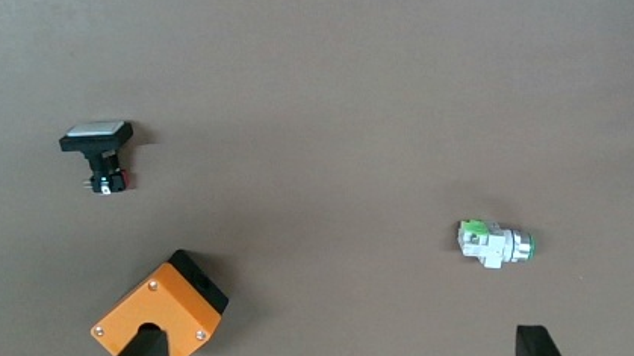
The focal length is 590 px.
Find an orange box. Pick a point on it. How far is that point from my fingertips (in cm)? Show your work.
Where the fingertips would meet: at (346, 342), depth: about 16.4 cm
Orange box: at (162, 303), depth: about 48.4 cm
Forward = object depth - fingertip depth = 48.4 - 16.4 = 32.0 cm
Right of the fingertips: about -17.3 cm
Down from the fingertips: about 9.0 cm
Straight-line distance = sqrt(forward^2 + right^2 + down^2) = sqrt(32.0^2 + (-17.3)^2 + 9.0^2) = 37.5 cm
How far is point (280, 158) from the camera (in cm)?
52.3
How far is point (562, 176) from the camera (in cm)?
52.7
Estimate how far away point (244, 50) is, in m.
0.503
